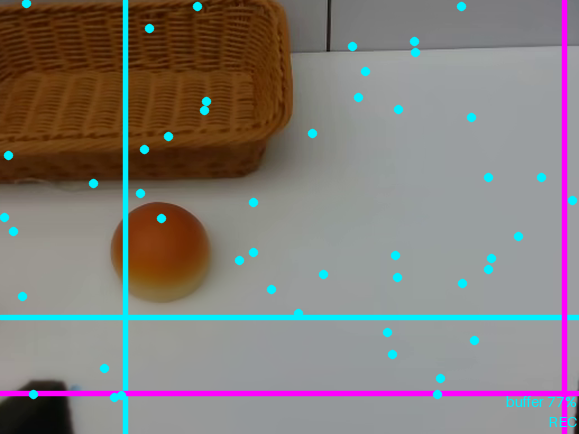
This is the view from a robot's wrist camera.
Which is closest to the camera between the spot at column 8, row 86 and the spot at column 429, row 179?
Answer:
the spot at column 429, row 179
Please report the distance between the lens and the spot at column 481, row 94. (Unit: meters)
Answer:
0.630 m
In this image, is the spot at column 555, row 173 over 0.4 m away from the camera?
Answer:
yes
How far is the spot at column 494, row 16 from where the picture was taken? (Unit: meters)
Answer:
0.659 m
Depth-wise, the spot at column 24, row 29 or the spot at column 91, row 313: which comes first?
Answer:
the spot at column 91, row 313
